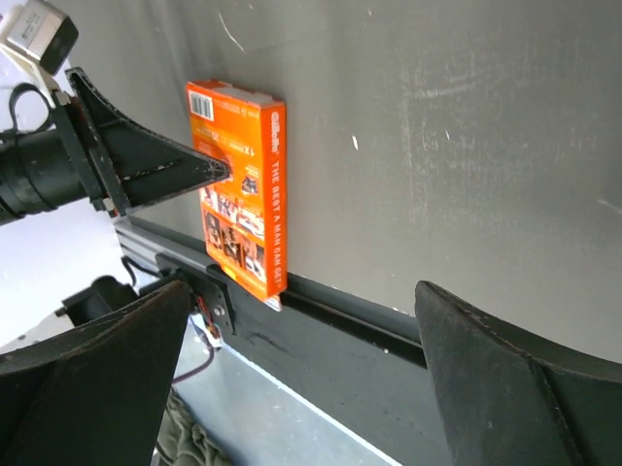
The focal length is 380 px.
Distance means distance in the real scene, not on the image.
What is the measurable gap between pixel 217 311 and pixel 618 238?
1.331 feet

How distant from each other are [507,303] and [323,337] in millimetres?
179

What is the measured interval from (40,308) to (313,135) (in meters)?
0.669

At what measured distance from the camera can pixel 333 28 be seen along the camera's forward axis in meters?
0.217

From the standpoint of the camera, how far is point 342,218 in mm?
272

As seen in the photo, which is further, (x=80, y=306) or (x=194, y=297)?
(x=194, y=297)

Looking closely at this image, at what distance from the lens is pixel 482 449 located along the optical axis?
92mm

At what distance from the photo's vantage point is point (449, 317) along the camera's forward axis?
4.47 inches

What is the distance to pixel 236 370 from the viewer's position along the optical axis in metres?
0.528

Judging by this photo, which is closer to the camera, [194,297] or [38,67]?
[38,67]

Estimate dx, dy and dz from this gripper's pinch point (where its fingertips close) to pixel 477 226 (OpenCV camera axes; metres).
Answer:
(0.092, -0.025, 0.052)

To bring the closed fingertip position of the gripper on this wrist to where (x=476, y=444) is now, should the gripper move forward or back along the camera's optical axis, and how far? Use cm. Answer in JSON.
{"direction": "back", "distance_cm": 5.4}

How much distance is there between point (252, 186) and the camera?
298 millimetres

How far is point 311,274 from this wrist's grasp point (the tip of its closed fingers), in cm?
17.7

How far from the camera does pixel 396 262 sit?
0.252 m

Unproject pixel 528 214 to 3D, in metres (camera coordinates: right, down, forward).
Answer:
(0.103, -0.011, 0.180)

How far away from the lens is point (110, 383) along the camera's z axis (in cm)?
8.9

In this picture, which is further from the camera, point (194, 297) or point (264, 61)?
point (194, 297)

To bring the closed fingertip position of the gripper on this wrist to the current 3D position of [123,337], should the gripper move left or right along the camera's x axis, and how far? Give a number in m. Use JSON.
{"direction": "left", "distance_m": 0.044}

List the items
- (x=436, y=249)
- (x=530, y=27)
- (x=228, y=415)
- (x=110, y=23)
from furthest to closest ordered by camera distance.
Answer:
(x=228, y=415), (x=110, y=23), (x=436, y=249), (x=530, y=27)

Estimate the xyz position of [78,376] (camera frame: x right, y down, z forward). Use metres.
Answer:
(-0.047, 0.029, 0.077)

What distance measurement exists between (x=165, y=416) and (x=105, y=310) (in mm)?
526

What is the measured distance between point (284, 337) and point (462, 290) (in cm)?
22.0

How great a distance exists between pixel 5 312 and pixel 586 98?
0.820 m

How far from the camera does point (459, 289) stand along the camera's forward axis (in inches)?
8.80

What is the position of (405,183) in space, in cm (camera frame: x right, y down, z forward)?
(5.5, -3.1, 22.2)

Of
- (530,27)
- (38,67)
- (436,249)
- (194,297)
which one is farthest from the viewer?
(194,297)
